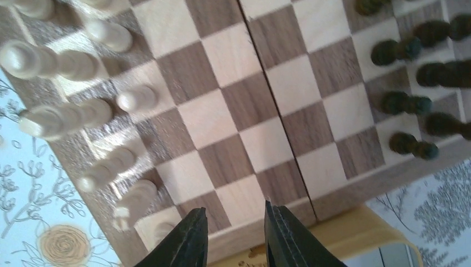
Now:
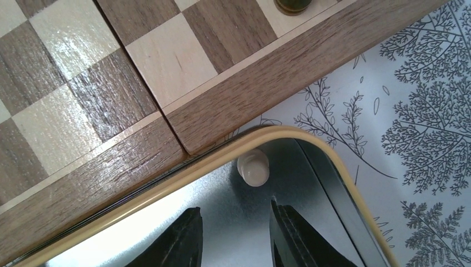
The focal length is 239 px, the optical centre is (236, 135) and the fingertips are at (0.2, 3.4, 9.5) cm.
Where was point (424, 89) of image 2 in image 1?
[447, 185]
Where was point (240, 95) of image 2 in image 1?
[355, 193]
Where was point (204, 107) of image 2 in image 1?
[334, 197]
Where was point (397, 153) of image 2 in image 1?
[421, 219]
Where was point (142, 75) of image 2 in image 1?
[303, 175]
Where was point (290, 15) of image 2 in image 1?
[396, 153]
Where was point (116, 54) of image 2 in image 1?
[290, 162]
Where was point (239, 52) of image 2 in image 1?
[362, 168]
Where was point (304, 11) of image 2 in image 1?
[405, 154]
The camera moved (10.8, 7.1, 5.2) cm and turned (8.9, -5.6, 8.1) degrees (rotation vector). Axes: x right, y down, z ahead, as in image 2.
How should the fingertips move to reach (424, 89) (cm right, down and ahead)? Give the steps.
Match in image 1: (447, 185)
Lens distortion: small
With the camera's turn undone = (447, 185) rotated by (-8.9, 5.6, -8.1) degrees = (511, 196)
Parallax in y = 196 - 89 = 107 px
Pixels from centre = 196 - 135 = 61 px
Depth = (focal length * move down - pixels from centre * move ahead) / parallax = (239 * 7.1 - 61 * 5.2) / 107 = (1696.9 - 317.2) / 107 = 1379.7 / 107 = 12.9 cm
Right of the camera ~ 10.3 cm
Down from the camera ~ -2.5 cm
From the fingertips = (right, down, depth) - fingertips = (10.3, -2.5, 12.9) - (0.2, 3.4, 9.5) = (10.1, -5.9, 3.4) cm
Between the fingers? no
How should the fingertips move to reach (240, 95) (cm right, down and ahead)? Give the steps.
Match in image 1: (355, 193)
Lens distortion: small
With the camera's turn undone = (355, 193) rotated by (-8.9, 5.6, -8.1) degrees = (403, 217)
Parallax in x = 403 - 240 = 163 px
Pixels from centre = 403 - 236 = 167 px
Depth = (focal length * move right - pixels from centre * move ahead) / parallax = (239 * 10.8 - 167 * 5.2) / 163 = (2581.2 - 868.4) / 163 = 1712.8 / 163 = 10.5 cm
Right of the camera = (x - centre x) * depth / focal length = (240 - 236) * 10.5 / 239 = 0.2 cm
Down from the camera = (y - centre y) * depth / focal length = (95 - 135) * 10.5 / 239 = -1.8 cm
From the fingertips = (right, down, depth) - fingertips = (0.2, -1.8, 10.5) - (0.2, 3.4, 9.5) = (0.0, -5.2, 1.0) cm
Between the fingers? no
